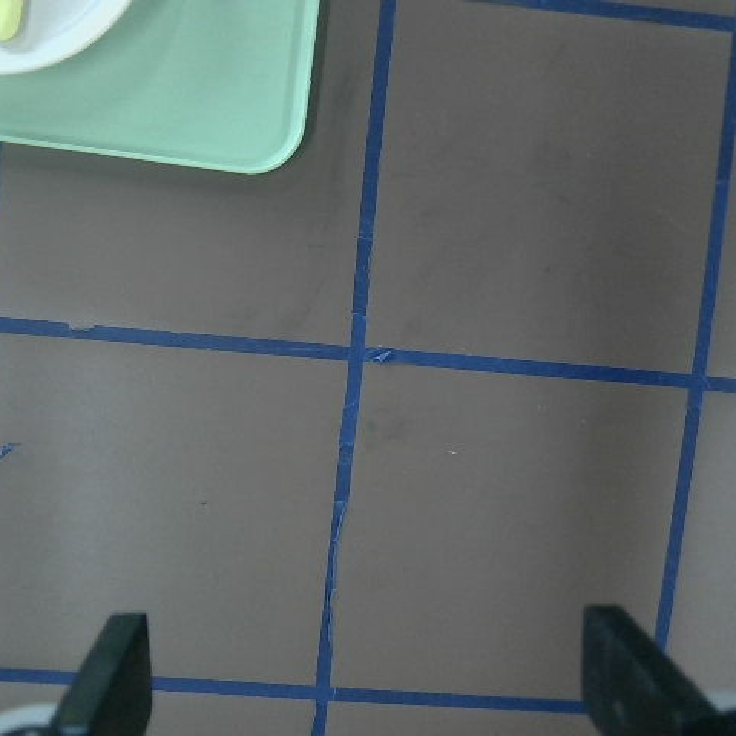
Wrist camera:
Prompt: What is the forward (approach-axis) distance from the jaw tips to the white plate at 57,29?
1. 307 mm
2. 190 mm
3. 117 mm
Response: 1

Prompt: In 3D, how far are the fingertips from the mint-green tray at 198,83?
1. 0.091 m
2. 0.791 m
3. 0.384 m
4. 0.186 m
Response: 3

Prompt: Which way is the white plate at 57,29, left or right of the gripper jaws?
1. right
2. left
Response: 2

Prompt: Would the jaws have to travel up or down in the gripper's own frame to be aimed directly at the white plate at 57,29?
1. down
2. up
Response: 2

